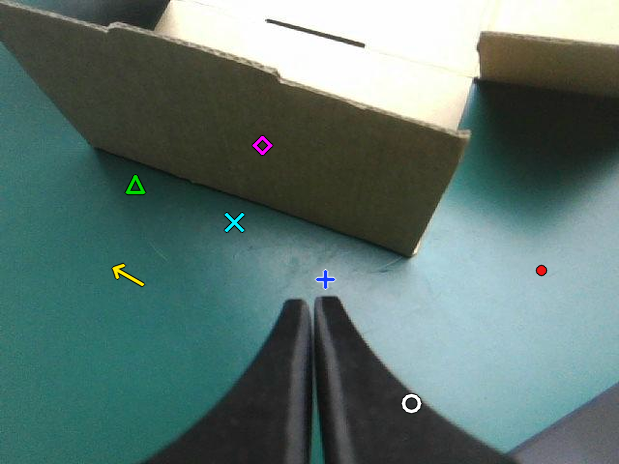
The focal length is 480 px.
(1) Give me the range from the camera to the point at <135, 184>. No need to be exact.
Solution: 0.25 metres
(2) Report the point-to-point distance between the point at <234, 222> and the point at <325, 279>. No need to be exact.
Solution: 0.05 metres
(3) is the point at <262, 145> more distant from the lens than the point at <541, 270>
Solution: no
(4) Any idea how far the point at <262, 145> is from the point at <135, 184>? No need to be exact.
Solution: 0.10 metres
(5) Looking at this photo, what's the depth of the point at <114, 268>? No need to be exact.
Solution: 0.23 metres
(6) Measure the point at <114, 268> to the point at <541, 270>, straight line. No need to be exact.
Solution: 0.20 metres
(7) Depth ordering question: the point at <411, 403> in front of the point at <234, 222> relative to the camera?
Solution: yes
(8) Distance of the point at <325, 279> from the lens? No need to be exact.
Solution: 0.22 metres
